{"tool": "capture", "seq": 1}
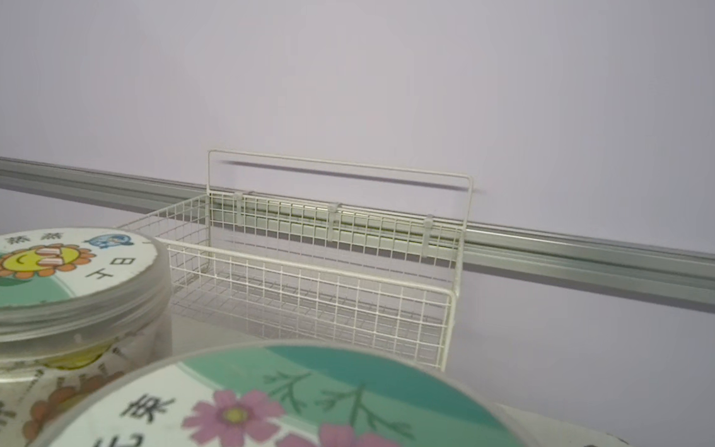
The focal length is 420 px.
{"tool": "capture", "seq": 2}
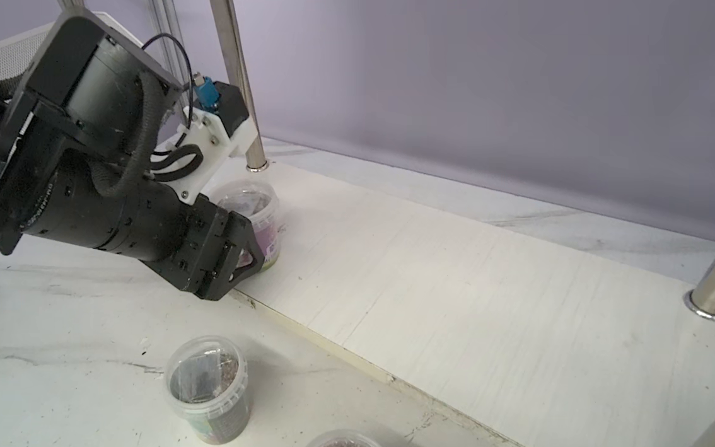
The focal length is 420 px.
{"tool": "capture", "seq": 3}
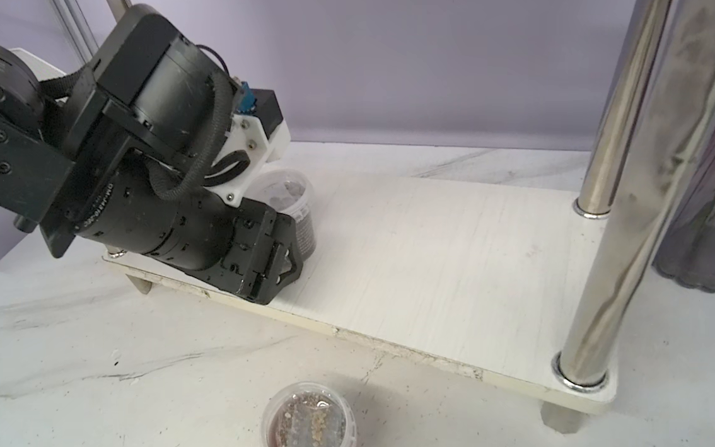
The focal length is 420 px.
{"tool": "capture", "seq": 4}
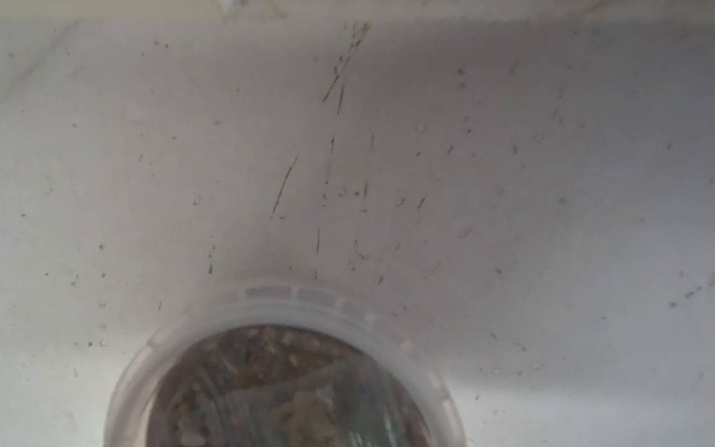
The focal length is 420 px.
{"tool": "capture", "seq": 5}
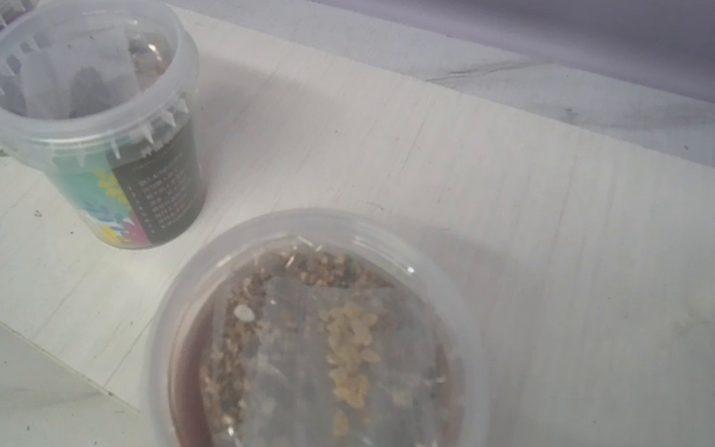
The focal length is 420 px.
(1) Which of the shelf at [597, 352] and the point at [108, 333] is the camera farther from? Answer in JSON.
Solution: {"result": "shelf at [597, 352]"}
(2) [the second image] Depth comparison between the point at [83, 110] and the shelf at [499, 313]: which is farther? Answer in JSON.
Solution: {"result": "shelf at [499, 313]"}
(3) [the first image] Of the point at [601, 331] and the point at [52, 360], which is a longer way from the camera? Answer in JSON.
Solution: {"result": "point at [601, 331]"}
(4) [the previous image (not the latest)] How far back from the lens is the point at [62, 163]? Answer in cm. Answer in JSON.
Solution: {"result_cm": 12.8}
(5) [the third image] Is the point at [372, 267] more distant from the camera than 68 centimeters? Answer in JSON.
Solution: {"result": false}
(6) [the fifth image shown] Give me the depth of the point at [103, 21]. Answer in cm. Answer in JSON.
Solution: {"result_cm": 14.3}
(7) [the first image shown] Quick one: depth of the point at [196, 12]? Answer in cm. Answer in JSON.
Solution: {"result_cm": 43.1}
